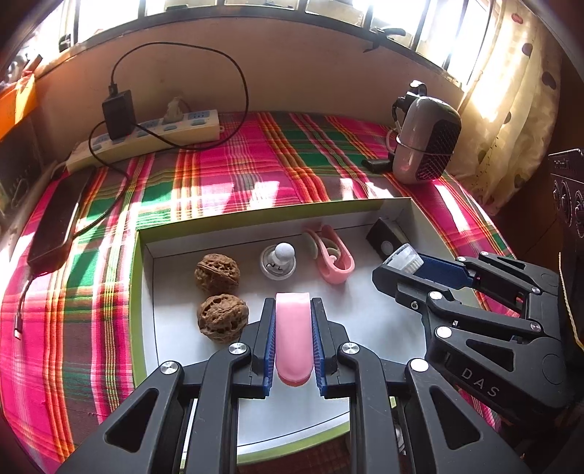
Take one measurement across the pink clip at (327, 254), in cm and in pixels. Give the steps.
Actual span: about 2.5 cm
Edges: (315, 259), (346, 248)
Span in pixels = sqrt((346 - 315)^2 + (259 - 248)^2) = 33 px
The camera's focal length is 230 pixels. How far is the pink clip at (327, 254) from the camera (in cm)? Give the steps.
Depth = focal length * actual span / span in pixels = 230 * 2.5 / 33 = 17.4 cm
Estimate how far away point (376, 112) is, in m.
0.434
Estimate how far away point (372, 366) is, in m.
0.066
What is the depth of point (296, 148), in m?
0.292
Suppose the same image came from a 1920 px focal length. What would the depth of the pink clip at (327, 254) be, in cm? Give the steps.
Depth = focal length * actual span / span in pixels = 1920 * 2.5 / 33 = 145.5 cm
